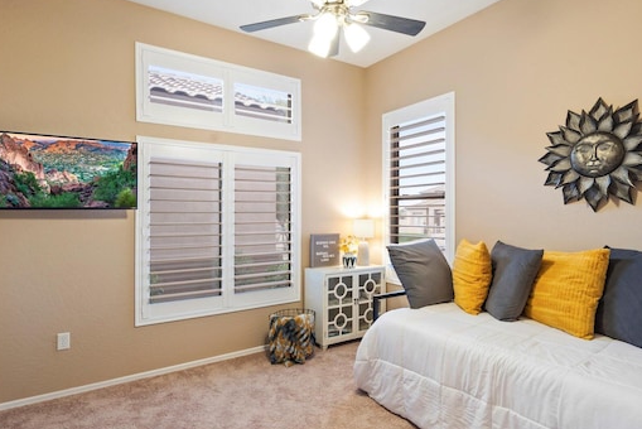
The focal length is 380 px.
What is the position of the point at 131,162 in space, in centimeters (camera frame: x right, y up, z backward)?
(-152, 42, -310)

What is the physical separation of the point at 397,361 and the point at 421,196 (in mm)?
1853

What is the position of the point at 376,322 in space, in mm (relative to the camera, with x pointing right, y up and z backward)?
(411, -792, -2821)

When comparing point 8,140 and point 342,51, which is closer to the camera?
point 8,140

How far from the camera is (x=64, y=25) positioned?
2.92 meters

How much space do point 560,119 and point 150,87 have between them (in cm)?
326

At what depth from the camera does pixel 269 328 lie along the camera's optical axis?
12.5 feet

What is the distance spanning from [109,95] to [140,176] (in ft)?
2.22

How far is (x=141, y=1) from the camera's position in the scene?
3187 millimetres

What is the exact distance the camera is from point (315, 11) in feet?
10.7

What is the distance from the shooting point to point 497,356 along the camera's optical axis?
2.05m

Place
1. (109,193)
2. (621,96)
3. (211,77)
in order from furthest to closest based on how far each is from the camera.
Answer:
(211,77) → (109,193) → (621,96)

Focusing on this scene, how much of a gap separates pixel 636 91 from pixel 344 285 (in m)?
2.78

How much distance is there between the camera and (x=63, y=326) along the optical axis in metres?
2.93

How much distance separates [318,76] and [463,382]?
334 cm

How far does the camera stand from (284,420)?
8.30 feet

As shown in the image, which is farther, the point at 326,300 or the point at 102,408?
the point at 326,300

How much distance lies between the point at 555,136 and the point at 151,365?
12.1 ft

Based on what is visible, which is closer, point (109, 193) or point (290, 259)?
point (109, 193)

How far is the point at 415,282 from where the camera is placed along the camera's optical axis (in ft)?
9.66

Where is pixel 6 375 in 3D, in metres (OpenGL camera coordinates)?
(-2.22, -1.14, -2.75)

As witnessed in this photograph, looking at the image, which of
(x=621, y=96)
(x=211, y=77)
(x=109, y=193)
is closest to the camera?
(x=621, y=96)

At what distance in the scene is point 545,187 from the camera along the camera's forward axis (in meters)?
2.87
